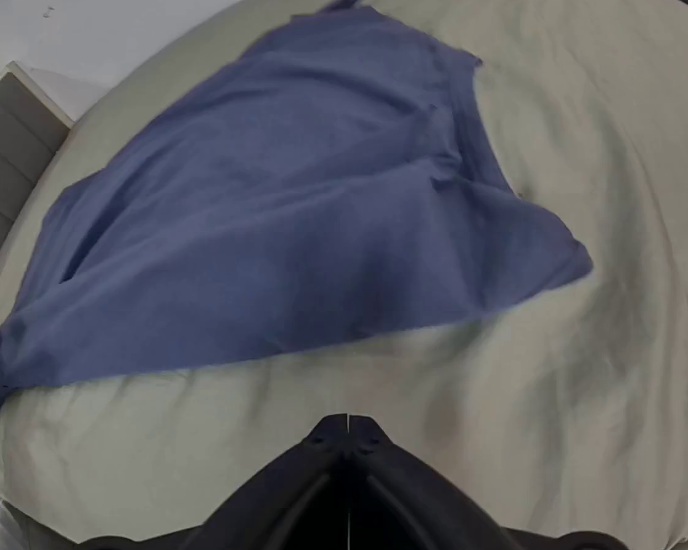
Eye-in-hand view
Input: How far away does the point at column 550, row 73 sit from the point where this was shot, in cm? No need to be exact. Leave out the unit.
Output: 21
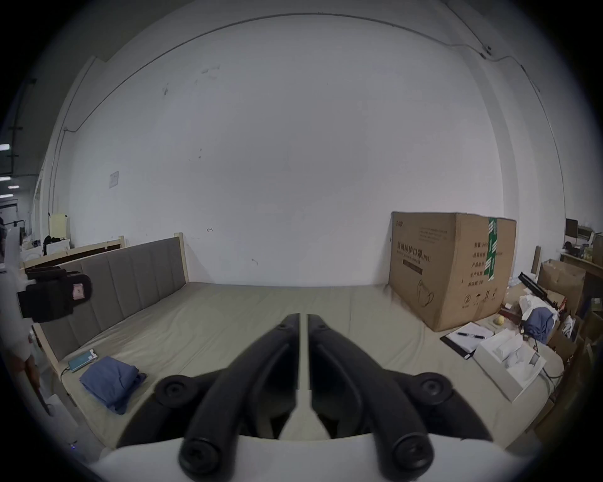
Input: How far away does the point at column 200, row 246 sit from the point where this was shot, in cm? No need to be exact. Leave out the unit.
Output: 118
